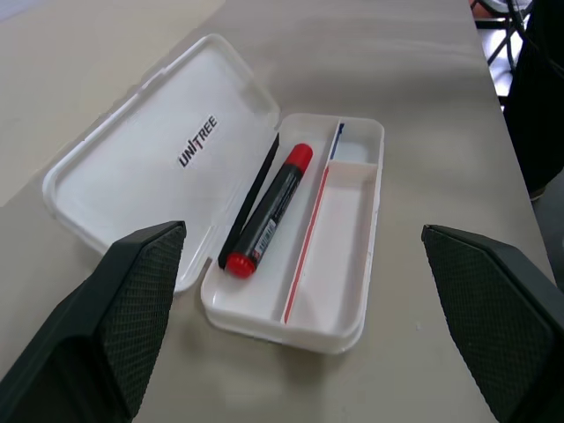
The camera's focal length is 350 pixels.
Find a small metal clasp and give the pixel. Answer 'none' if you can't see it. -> none
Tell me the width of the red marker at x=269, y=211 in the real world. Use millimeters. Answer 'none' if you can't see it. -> 17 mm, roughly.
